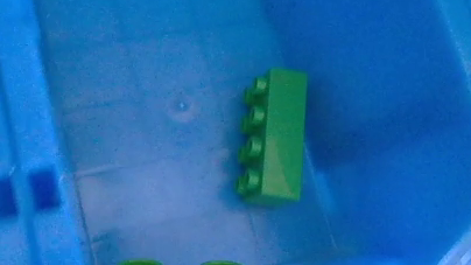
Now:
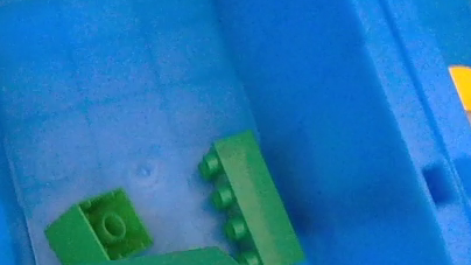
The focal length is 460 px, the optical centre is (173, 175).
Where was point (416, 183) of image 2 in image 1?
[467, 92]
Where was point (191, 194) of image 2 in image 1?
[224, 128]
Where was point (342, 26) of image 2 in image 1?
out of view
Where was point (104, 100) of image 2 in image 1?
[143, 36]
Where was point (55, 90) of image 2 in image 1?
[97, 22]
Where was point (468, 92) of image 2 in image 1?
out of view
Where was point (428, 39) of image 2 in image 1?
out of view
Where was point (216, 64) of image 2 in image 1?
[249, 11]
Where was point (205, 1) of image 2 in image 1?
out of view
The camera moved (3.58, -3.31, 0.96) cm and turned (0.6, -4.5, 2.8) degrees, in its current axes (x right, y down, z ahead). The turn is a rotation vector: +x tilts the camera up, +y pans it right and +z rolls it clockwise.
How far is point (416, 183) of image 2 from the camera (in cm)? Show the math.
Same point in image 1: (467, 92)
Lens distortion: small
With the camera's turn undone = (467, 92) rotated by (-0.6, 4.5, -2.8) degrees = (515, 77)
Shift in y = 77 − 183 = -106 px
Pixels from centre = 77 − 175 = -98 px
Depth = (focal length × move down − pixels from centre × move ahead) ÷ shift = (460 × (-3.31) − (-98) × 0.96) ÷ (-106) = (-1522.6 − (-94.08)) ÷ (-106) = -1428.52 ÷ (-106) = 13.5 cm
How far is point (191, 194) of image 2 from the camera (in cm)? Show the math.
Same point in image 1: (224, 128)
Lens distortion: small
With the camera's turn undone = (224, 128) rotated by (-0.6, 4.5, -2.8) degrees = (259, 129)
Shift in x = 259 − 191 = 68 px
Pixels from centre = 259 − 173 = 86 px
Depth = (focal length × move right − pixels from centre × move ahead) ÷ shift = (460 × 3.58 − 86 × 0.96) ÷ 68 = (1646.8 − 82.56) ÷ 68 = 1564.24 ÷ 68 = 23.0 cm
